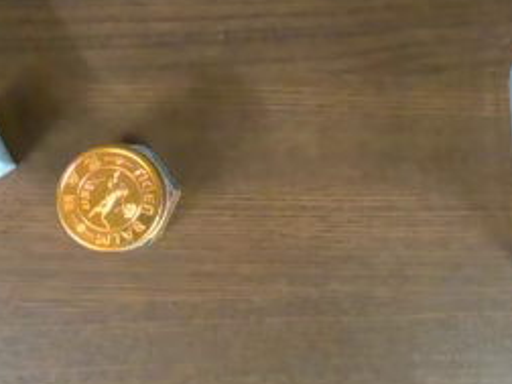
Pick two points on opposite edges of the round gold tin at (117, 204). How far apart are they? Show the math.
Physical size ≈ 3.8 cm
Opposite edges: (117, 145), (117, 250)
Apparent size = 250 − 145 = 105 px
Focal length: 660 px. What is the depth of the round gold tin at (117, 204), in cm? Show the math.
Distance from the camera = focal length × physical size / apparent size = 660 × 3.8 / 105 = 23.9 cm
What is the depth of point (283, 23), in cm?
29.8
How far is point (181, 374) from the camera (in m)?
0.288
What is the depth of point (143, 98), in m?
0.293
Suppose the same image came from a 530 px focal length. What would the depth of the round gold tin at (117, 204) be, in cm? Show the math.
Distance from the camera = focal length × physical size / apparent size = 530 × 3.8 / 105 = 19.2 cm
